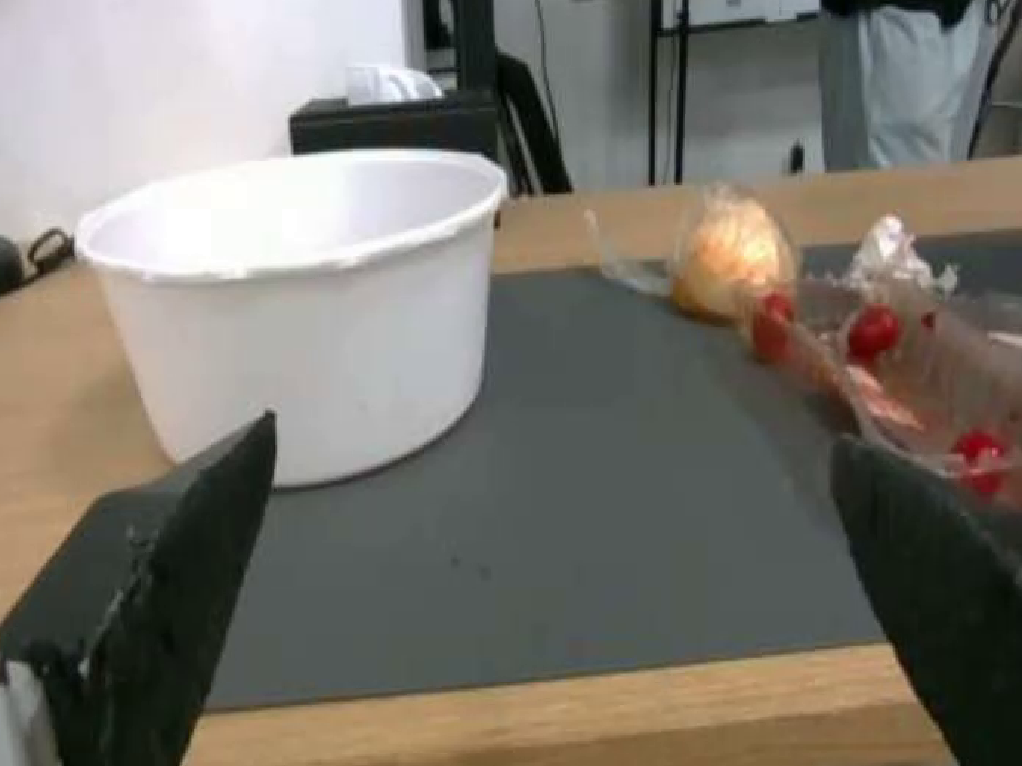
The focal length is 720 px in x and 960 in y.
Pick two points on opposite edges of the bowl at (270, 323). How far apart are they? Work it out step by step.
Physical span ≈ 18.2 cm
Opposite edges: (122, 342), (489, 296)
Span in the image = √((489 − 122)² + (342 − 296)²) = 370 px
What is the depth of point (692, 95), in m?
2.769
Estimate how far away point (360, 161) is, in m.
0.493
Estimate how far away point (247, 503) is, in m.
0.117
